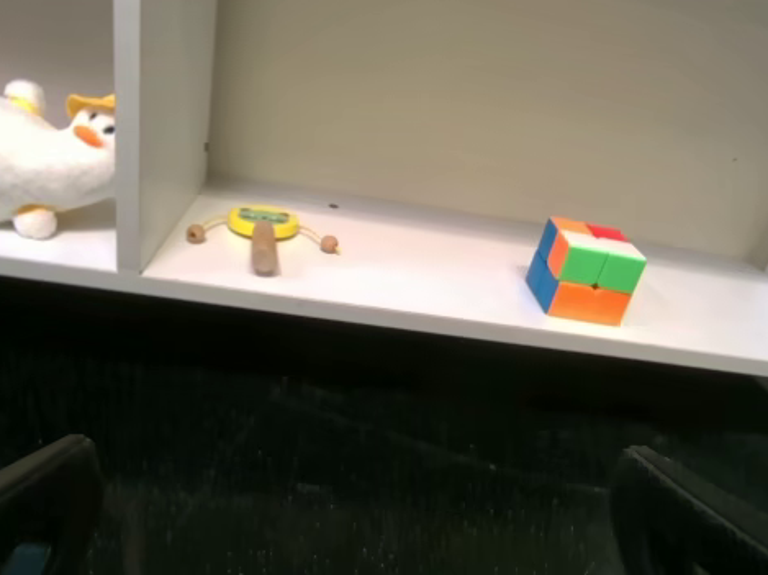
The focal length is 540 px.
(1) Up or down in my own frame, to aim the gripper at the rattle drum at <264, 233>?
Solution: Down.
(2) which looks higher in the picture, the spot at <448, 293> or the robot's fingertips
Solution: The spot at <448, 293>.
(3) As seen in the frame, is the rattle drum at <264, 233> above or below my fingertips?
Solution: Above.
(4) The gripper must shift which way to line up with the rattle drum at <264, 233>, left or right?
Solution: Left.
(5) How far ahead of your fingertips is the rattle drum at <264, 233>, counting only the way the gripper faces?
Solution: About 26.0 centimetres.
